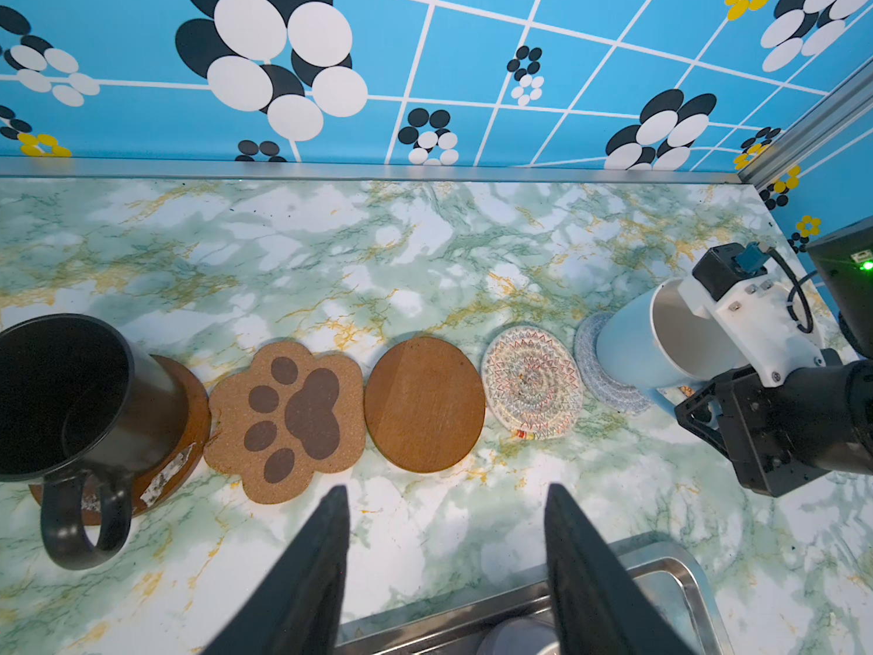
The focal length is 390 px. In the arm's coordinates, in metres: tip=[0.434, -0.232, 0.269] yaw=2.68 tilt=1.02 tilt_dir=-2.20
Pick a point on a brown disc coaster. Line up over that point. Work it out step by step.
Brown disc coaster: pixel (427, 408)
Where the gripper would land: (356, 522)
Offset right in the image ≈ 0.052 m
Offset up in the image ≈ 0.083 m
Image right, in the arm's axes = (cos(yaw), sin(yaw)) = (cos(2.68), sin(2.68)) = (-0.895, 0.445)
Image up, in the arm's axes = (-sin(yaw), cos(yaw)) = (-0.445, -0.895)
Move = offset right · image right + offset up · image up = 0.052 · (-0.895, 0.445) + 0.083 · (-0.445, -0.895) = (-0.083, -0.051) m
New position = tip + move = (0.434, -0.232) + (-0.083, -0.051) = (0.351, -0.283) m
Length of the move = √((-0.083)² + (-0.051)²) = 0.097 m
Lined up already (within 0.02 m)? 0.097 ≥ 0.02, so no
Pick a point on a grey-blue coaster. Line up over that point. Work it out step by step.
Grey-blue coaster: pixel (614, 393)
Where the gripper would land: (356, 522)
Offset right in the image ≈ 0.246 m
Offset up in the image ≈ 0.107 m
Image right, in the arm's axes = (cos(yaw), sin(yaw)) = (cos(2.68), sin(2.68)) = (-0.895, 0.445)
Image up, in the arm's axes = (-sin(yaw), cos(yaw)) = (-0.445, -0.895)
Move = offset right · image right + offset up · image up = 0.246 · (-0.895, 0.445) + 0.107 · (-0.445, -0.895) = (-0.268, 0.014) m
New position = tip + move = (0.434, -0.232) + (-0.268, 0.014) = (0.166, -0.218) m
Length of the move = √((-0.268)² + 0.014²) = 0.268 m
Lined up already (within 0.02 m)? 0.268 ≥ 0.02, so no
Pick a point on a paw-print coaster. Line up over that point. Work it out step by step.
Paw-print coaster: pixel (287, 410)
Where the gripper would land: (356, 522)
Offset right in the image ≈ -0.065 m
Offset up in the image ≈ 0.076 m
Image right, in the arm's axes = (cos(yaw), sin(yaw)) = (cos(2.68), sin(2.68)) = (-0.895, 0.445)
Image up, in the arm's axes = (-sin(yaw), cos(yaw)) = (-0.445, -0.895)
Move = offset right · image right + offset up · image up = -0.065 · (-0.895, 0.445) + 0.076 · (-0.445, -0.895) = (0.024, -0.097) m
New position = tip + move = (0.434, -0.232) + (0.024, -0.097) = (0.458, -0.329) m
Length of the move = √(0.024² + (-0.097)²) = 0.100 m
Lined up already (within 0.02 m)? 0.100 ≥ 0.02, so no
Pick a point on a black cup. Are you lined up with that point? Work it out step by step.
Black cup: pixel (65, 405)
Where the gripper would land: (356, 522)
Offset right in the image ≈ -0.207 m
Offset up in the image ≈ 0.066 m
Image right, in the arm's axes = (cos(yaw), sin(yaw)) = (cos(2.68), sin(2.68)) = (-0.895, 0.445)
Image up, in the arm's axes = (-sin(yaw), cos(yaw)) = (-0.445, -0.895)
Move = offset right · image right + offset up · image up = -0.207 · (-0.895, 0.445) + 0.066 · (-0.445, -0.895) = (0.156, -0.151) m
New position = tip + move = (0.434, -0.232) + (0.156, -0.151) = (0.590, -0.383) m
Length of the move = √(0.156² + (-0.151)²) = 0.217 m
Lined up (within 0.02 m)? 0.217 ≥ 0.02, so no
